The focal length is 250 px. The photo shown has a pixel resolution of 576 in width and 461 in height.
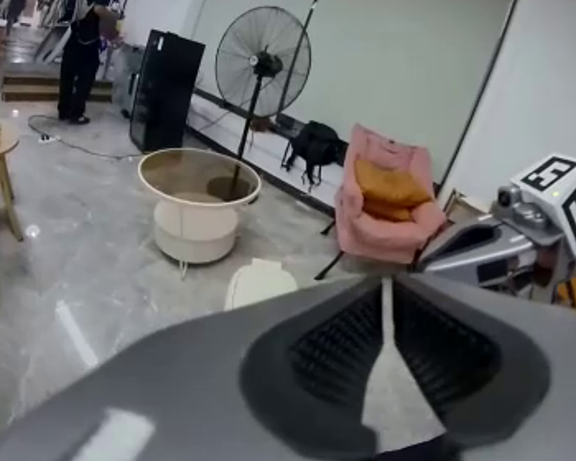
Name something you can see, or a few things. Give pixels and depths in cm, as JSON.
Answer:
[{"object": "pale bin", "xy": [259, 280], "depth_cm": 88.6}]

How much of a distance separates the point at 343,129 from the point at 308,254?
1135mm

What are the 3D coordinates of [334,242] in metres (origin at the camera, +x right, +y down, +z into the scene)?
(0.340, 0.099, 1.879)

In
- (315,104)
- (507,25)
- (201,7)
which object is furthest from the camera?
(201,7)

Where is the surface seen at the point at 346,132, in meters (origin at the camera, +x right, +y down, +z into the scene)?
(0.481, -0.847, 2.022)

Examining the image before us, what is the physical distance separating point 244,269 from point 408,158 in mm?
1403

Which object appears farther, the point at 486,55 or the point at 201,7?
the point at 201,7

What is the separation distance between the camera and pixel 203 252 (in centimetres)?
132.7

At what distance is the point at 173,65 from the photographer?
1.88 metres

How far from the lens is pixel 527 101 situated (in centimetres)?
98.2

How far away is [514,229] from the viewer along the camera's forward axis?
17.6 centimetres

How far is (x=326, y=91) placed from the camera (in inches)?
78.49

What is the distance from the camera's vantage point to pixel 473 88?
50.88 inches

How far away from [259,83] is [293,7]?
116.9 cm

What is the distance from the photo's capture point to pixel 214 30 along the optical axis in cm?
253.5

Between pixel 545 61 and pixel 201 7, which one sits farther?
pixel 201 7

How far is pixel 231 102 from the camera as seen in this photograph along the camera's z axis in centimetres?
176.5

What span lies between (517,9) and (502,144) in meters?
1.09
